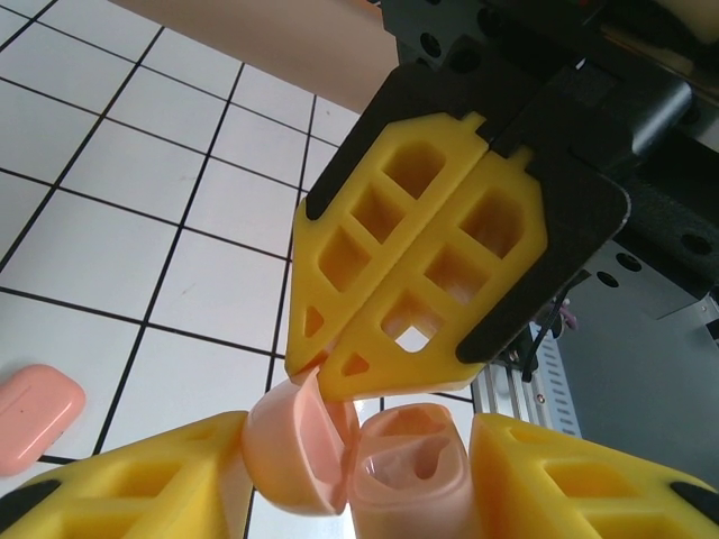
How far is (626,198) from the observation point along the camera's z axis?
0.072 metres

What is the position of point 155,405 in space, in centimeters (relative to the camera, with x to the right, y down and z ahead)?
(-13.8, 9.1, 30.1)

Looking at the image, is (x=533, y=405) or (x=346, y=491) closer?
(x=346, y=491)

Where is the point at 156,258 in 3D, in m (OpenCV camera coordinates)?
(-0.164, -0.011, 0.362)

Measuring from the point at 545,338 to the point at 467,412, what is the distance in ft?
0.567

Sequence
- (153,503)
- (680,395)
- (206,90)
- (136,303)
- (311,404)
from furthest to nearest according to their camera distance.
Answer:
1. (680,395)
2. (206,90)
3. (136,303)
4. (311,404)
5. (153,503)

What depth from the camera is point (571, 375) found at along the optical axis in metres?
0.512

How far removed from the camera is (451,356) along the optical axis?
83mm

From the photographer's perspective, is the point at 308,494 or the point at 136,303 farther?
the point at 136,303

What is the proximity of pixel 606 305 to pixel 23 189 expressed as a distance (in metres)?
0.691

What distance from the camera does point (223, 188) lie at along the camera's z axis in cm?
43.6

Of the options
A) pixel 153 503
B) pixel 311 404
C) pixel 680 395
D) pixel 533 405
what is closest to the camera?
pixel 153 503

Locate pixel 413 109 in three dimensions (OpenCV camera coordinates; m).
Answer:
(0.011, -0.032, 0.088)

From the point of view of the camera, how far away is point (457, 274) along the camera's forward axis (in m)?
0.087

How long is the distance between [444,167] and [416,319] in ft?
0.104

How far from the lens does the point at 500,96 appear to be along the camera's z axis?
0.274 feet

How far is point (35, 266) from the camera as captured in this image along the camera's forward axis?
31.6 centimetres

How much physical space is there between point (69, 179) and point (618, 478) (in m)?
0.424

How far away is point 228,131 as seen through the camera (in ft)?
1.585

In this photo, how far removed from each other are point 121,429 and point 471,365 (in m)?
0.280

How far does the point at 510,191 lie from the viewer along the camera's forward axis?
80 mm

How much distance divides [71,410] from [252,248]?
0.195m

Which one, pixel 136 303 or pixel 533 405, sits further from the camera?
pixel 533 405
